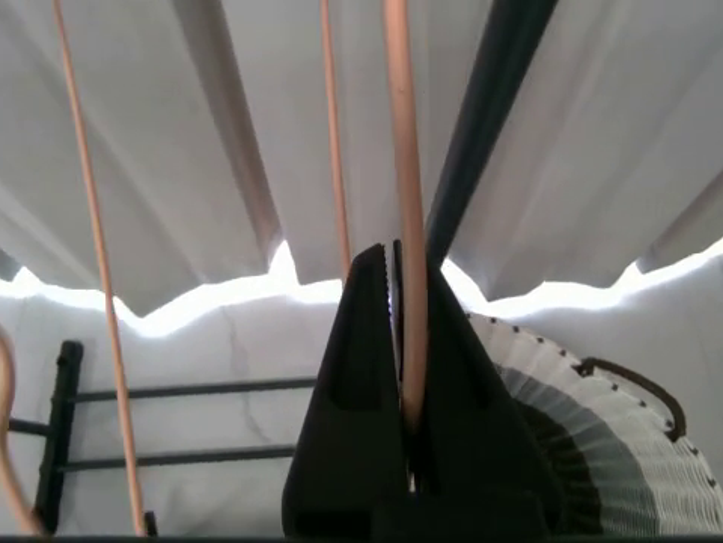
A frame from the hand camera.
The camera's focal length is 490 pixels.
* **the spot at pixel (0, 314) distance to camera:** 45.5 inches
* **spatial distance the spot at pixel (47, 24) to the spot at pixel (311, 198):** 16.8 inches
* **the spot at pixel (158, 498) compared to the spot at pixel (311, 198), nearer:** The spot at pixel (311, 198)
* **the spot at pixel (47, 24) distance from viewpoint:** 20.1 inches
* **the spot at pixel (609, 76) depth (from camera):** 23.5 inches
* **measured depth of the spot at pixel (306, 312):** 46.2 inches
